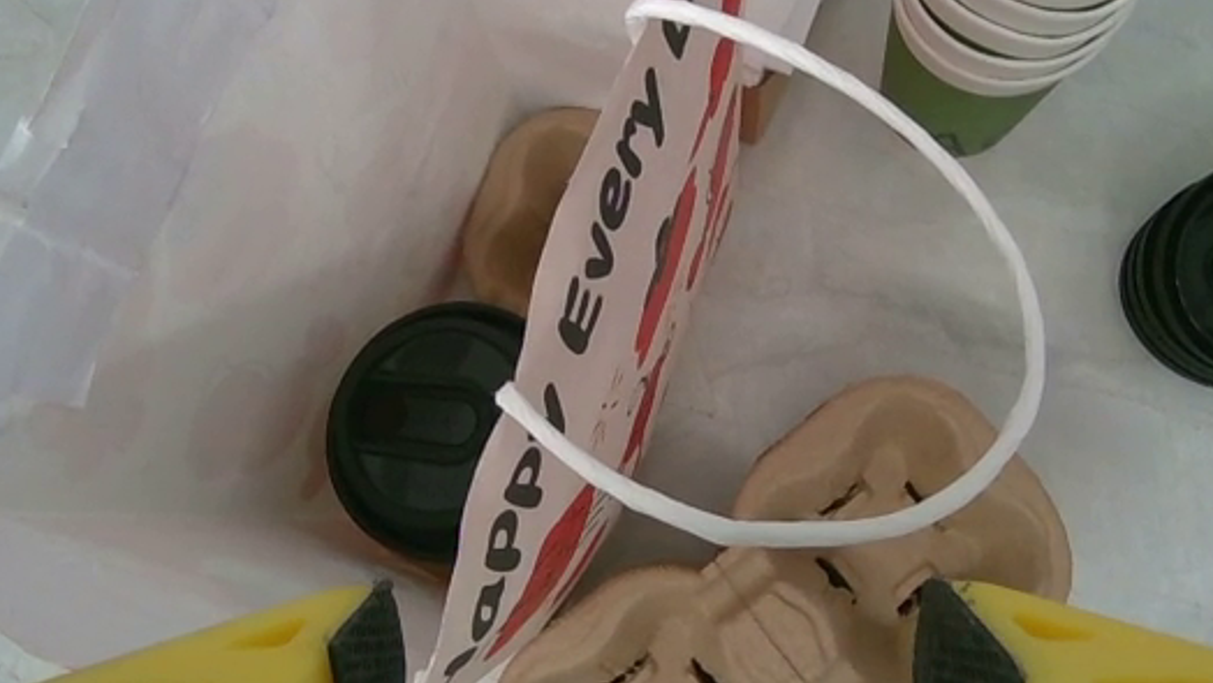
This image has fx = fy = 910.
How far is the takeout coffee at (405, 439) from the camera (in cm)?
30.8
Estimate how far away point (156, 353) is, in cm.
24.4
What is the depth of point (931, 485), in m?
0.348
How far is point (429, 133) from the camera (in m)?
0.351
